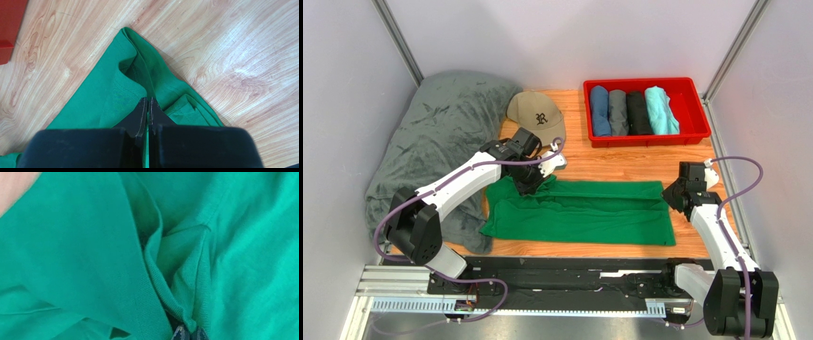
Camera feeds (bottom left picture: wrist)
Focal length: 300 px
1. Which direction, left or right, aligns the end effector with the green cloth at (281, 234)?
Right.
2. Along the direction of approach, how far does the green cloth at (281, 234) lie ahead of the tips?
3.8 inches.
